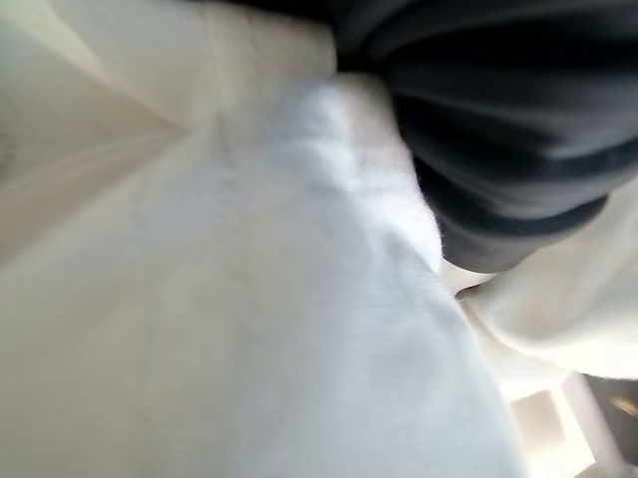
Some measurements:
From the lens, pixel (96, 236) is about 2.7 inches away.
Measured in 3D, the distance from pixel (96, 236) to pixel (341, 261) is 2.2 inches.
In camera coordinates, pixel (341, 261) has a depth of 2.5 inches.
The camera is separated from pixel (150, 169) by 2.7 inches.
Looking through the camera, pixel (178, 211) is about 2.7 inches away.
